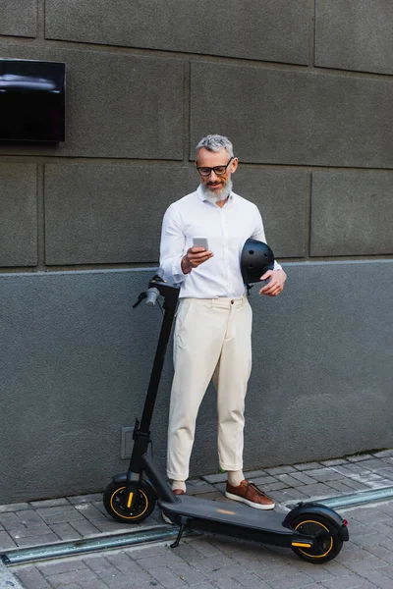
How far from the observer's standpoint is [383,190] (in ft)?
21.6

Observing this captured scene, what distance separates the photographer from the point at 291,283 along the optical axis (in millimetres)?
6145

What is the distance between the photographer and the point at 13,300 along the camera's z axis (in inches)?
204

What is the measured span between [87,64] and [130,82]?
30 cm

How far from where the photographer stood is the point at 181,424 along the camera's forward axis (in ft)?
16.9

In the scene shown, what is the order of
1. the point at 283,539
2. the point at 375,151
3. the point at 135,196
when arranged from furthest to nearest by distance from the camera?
1. the point at 375,151
2. the point at 135,196
3. the point at 283,539

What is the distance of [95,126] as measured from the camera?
5.35 m

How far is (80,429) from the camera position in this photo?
548 cm

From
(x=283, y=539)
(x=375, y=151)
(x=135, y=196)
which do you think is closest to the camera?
(x=283, y=539)

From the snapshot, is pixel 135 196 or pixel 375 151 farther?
pixel 375 151

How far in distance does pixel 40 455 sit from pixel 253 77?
2859 mm

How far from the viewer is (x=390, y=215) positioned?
261 inches

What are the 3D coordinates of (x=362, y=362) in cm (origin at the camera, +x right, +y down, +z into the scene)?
(125, 52, 657)

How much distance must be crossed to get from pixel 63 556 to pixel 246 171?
9.18ft

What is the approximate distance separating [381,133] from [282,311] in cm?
160

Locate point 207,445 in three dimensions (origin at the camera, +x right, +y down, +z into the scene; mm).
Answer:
(78, 1035, 5969)

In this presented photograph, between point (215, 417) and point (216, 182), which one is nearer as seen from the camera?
point (216, 182)

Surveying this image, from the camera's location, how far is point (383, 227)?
6613 millimetres

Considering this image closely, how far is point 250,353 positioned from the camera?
17.3ft

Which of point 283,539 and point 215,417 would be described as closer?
point 283,539

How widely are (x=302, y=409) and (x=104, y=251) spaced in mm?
1940

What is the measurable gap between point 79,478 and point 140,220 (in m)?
1.69

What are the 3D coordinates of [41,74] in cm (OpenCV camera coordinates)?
(-89, -128, 503)
